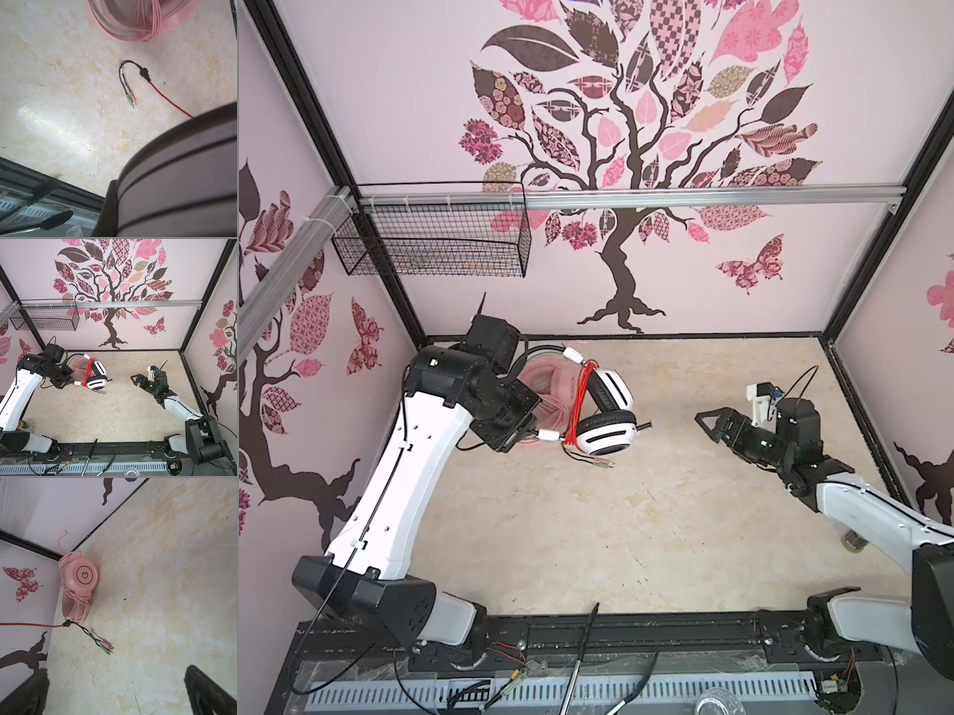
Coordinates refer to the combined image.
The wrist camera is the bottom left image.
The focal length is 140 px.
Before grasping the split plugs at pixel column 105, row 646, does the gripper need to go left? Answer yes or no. Yes
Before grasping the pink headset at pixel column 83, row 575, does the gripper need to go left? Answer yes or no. Yes
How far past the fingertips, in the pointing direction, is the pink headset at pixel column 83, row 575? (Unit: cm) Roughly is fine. For the fingertips to be even with the pink headset at pixel column 83, row 575, the arm must advance 33 cm.
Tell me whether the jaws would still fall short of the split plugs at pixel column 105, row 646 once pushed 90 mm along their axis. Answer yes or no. Yes
